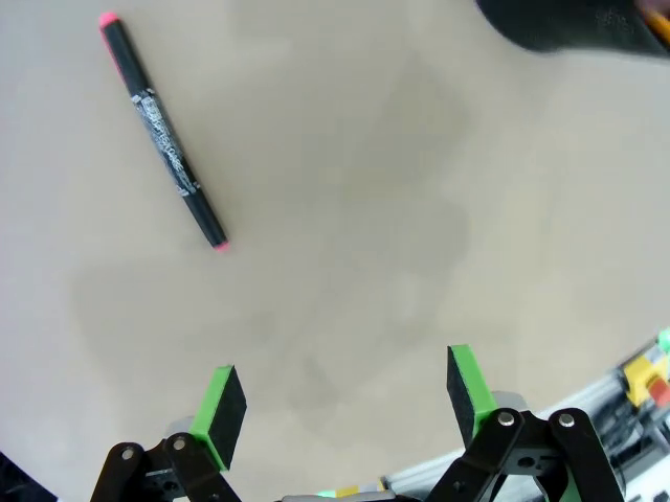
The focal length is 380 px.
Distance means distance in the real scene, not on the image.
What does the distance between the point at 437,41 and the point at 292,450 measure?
1.000 ft

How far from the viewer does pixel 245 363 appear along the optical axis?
238mm

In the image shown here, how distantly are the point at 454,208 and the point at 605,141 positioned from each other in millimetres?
111

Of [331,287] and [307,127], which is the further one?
[331,287]

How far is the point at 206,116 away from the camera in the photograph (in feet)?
0.546

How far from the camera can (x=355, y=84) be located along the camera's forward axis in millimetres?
166

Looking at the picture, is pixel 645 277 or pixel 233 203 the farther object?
pixel 645 277

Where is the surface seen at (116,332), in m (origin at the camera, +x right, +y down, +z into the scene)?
(-0.148, 0.048, 0.219)

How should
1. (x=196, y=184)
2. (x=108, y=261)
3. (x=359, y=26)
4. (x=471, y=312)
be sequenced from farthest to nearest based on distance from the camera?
(x=471, y=312) > (x=108, y=261) > (x=196, y=184) > (x=359, y=26)

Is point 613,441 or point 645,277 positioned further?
point 613,441

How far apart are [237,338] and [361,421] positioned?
0.120 m

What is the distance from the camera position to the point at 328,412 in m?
0.265

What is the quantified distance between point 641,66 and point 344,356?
0.275 meters

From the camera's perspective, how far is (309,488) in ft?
1.049

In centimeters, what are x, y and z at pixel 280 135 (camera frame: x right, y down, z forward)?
(-2.8, -6.0, 17.4)

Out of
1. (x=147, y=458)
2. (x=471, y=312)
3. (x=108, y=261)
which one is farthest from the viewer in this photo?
(x=471, y=312)

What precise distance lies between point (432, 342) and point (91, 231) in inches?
8.77

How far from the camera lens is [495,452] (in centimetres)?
8.3

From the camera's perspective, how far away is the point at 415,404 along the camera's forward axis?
0.269 m

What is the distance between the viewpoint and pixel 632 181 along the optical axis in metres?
0.197

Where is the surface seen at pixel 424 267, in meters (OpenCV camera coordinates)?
(0.049, 0.004, 0.214)

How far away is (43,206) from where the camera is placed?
0.575ft

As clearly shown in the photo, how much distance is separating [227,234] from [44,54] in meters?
0.151
